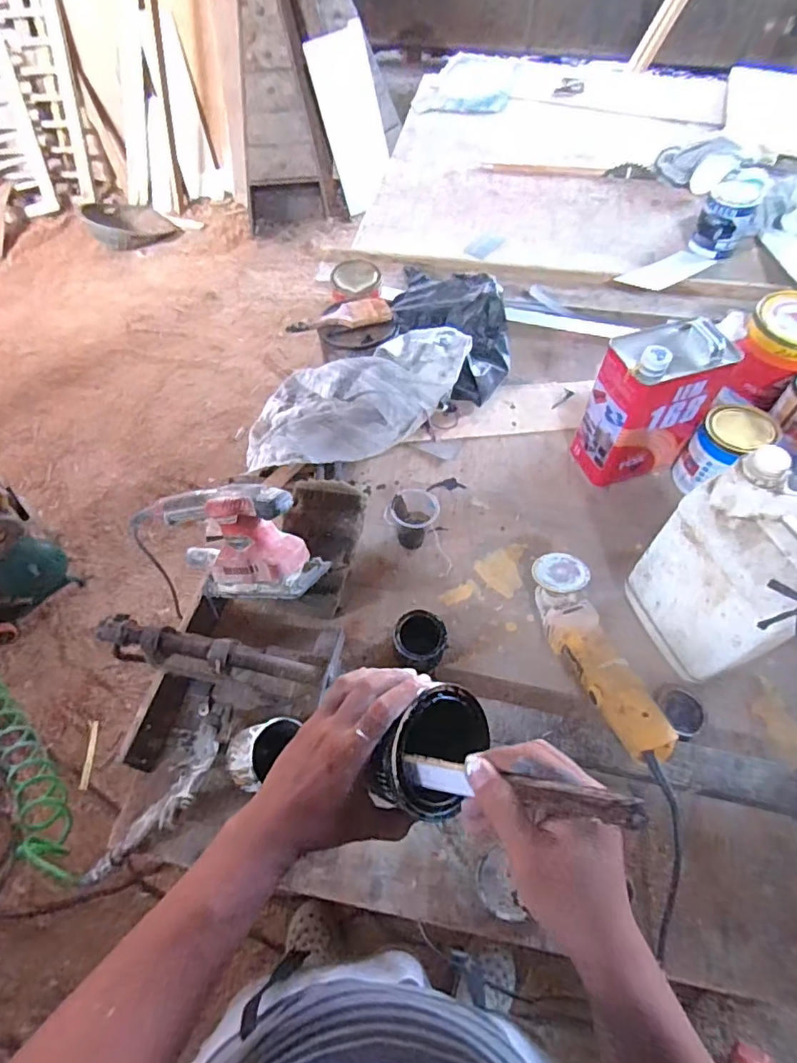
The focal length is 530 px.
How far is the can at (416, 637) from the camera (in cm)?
76.2
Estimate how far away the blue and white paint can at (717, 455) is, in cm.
88.0
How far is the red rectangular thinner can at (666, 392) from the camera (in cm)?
86.5
